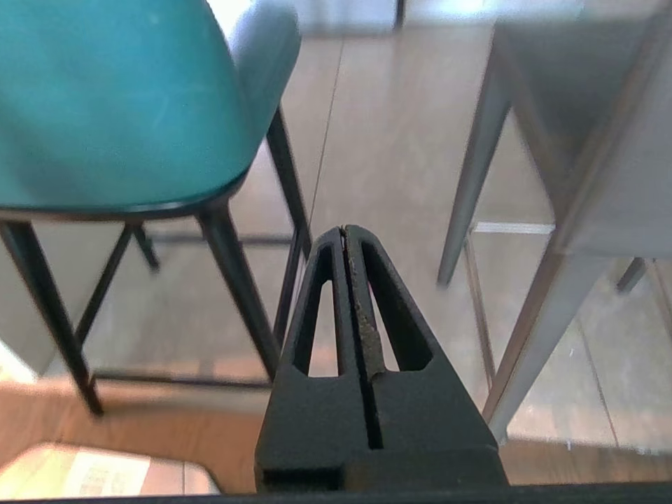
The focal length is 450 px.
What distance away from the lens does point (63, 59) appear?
29.8cm

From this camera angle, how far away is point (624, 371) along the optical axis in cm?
91.3

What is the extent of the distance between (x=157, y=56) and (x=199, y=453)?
2.393 ft

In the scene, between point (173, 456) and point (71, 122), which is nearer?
point (71, 122)

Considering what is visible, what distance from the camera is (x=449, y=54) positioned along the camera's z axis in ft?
6.042

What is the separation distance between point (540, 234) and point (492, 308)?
11.10 inches

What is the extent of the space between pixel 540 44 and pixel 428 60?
1325 millimetres

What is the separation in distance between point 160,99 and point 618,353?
984 mm

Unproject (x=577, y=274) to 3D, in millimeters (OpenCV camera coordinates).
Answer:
(222, 21, 424)

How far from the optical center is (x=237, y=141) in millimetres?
436

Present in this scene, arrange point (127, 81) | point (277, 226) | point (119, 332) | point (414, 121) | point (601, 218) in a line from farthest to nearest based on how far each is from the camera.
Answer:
point (414, 121) > point (277, 226) > point (119, 332) > point (601, 218) > point (127, 81)

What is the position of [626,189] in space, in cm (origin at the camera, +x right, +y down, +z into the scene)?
(21.7, -4.7, 34.6)

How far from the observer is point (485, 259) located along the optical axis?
3.683ft

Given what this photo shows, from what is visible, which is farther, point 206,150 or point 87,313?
point 87,313

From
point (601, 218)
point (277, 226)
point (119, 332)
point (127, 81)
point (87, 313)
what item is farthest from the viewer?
point (277, 226)

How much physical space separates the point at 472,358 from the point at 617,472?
0.298 m

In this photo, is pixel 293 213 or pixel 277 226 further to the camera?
pixel 277 226

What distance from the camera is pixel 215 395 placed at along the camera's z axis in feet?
2.936

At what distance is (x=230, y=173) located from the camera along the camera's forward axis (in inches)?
17.93

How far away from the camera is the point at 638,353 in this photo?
0.937 metres

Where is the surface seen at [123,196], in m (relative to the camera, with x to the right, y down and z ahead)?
(-0.205, -0.054, 0.423)

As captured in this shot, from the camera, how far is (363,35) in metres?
1.984

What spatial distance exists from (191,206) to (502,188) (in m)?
1.058
